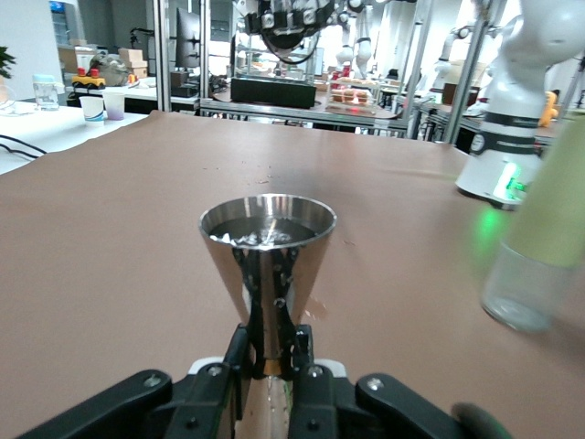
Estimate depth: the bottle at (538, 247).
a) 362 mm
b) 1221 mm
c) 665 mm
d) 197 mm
a

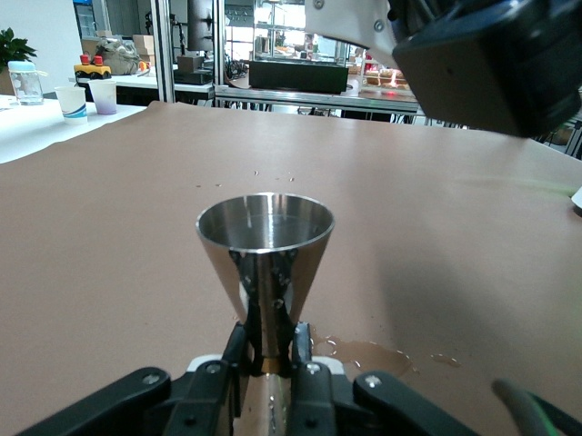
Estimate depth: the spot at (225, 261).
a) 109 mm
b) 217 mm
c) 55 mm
a

